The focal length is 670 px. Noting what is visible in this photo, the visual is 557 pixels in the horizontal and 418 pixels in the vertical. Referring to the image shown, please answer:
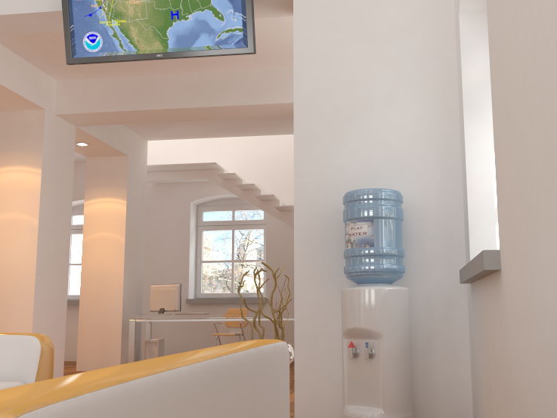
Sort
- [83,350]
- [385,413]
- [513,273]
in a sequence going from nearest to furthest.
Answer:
[513,273] < [385,413] < [83,350]

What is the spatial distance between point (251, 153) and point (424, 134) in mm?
7108

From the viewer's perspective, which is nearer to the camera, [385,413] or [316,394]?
[385,413]

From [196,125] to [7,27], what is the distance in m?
4.31

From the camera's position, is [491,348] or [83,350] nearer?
[491,348]

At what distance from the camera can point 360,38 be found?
4.61 metres

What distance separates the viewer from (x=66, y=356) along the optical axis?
1145 cm

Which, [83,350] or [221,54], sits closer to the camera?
[221,54]

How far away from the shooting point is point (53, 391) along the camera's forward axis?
0.85 meters

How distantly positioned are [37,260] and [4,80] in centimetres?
189

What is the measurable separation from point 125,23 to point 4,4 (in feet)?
3.49

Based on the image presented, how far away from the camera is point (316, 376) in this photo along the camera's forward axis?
170 inches

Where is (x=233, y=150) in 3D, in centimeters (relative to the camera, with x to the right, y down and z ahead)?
(-75, -99, 1144)

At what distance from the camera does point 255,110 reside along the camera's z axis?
751cm

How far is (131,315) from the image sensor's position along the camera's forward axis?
8.90 m

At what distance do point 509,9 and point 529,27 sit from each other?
37cm

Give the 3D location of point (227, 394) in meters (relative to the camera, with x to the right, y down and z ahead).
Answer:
(-0.12, 0.43, 1.57)

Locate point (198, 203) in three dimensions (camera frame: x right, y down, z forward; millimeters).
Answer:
(-1379, -93, 11692)

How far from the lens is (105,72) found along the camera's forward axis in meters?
7.50

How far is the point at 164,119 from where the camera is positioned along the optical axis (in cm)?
786

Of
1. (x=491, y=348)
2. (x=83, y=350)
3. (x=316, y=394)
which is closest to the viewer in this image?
(x=491, y=348)

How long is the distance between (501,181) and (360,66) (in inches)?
87.2

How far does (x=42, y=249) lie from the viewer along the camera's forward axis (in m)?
7.41
